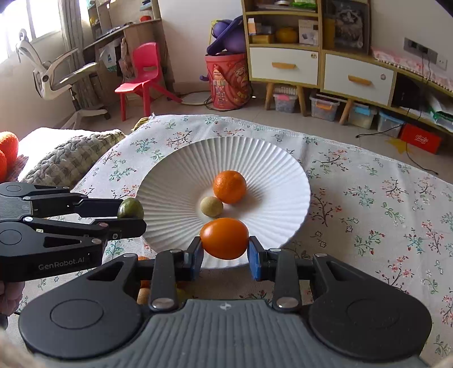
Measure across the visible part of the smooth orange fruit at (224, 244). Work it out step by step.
Real span: about 2.8 cm
Edges: (224, 217), (224, 259)
Span in the image = 259 - 217 = 42 px
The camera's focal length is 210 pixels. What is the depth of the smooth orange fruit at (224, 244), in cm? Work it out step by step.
Distance = focal length * real span / span in the image = 210 * 2.8 / 42 = 14.0 cm
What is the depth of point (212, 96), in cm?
124.9
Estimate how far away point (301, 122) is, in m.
1.046
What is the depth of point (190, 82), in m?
1.488
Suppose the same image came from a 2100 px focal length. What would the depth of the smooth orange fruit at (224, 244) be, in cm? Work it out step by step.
Distance = focal length * real span / span in the image = 2100 * 2.8 / 42 = 140.0 cm
